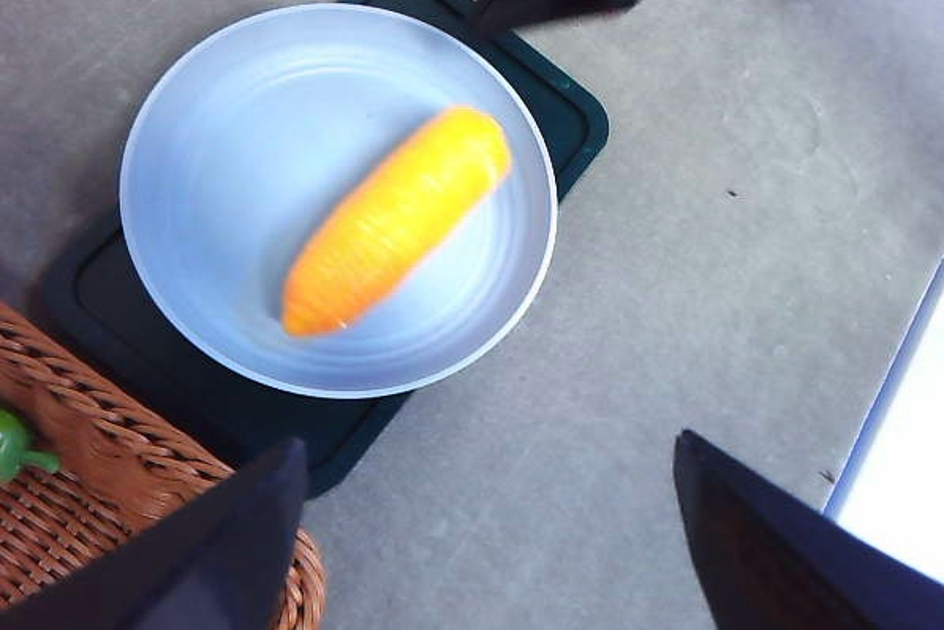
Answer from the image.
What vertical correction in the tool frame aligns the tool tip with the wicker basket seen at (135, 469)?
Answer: down: 0.094 m
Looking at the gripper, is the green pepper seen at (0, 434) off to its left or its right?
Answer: left
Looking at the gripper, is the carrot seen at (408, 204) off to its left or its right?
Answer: left
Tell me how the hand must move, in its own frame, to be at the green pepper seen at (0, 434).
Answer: left: 0.188 m, then down: 0.079 m, then forward: 0.131 m
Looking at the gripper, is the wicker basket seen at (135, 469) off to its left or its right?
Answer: left
